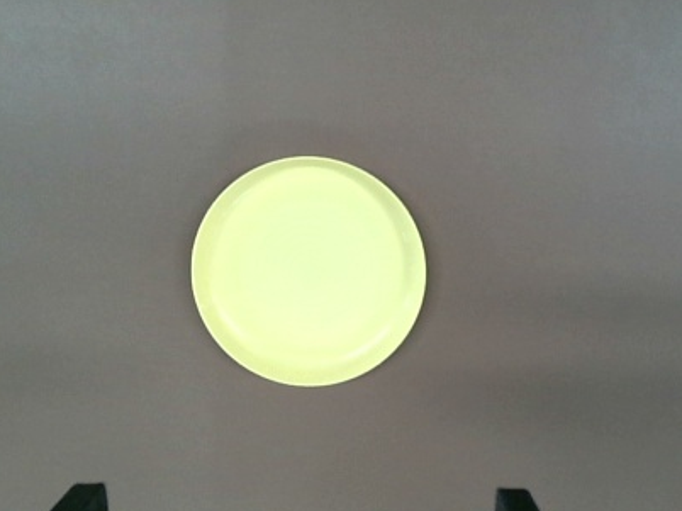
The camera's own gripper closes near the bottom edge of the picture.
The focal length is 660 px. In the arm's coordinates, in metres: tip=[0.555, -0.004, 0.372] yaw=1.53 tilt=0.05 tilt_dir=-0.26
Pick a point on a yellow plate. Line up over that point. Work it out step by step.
Yellow plate: pixel (307, 272)
Where the gripper would land: (339, 264)
Offset right in the picture ≈ -0.025 m
Offset up in the picture ≈ -0.006 m
Picture right, in the arm's axes = (cos(yaw), sin(yaw)) = (cos(1.53), sin(1.53)) = (0.041, 0.999)
Picture up, in the arm's axes = (-sin(yaw), cos(yaw)) = (-0.999, 0.041)
Move = offset right × picture right + offset up × picture up = -0.025 × (0.041, 0.999) + (-0.006) × (-0.999, 0.041) = (0.005, -0.025) m
Goal = tip + move = (0.555, -0.004) + (0.005, -0.025) = (0.560, -0.029) m
Length of the move = √(0.005² + (-0.025)²) = 0.025 m
Lined up before moving (within 0.02 m)? 0.025 ≥ 0.02, so no
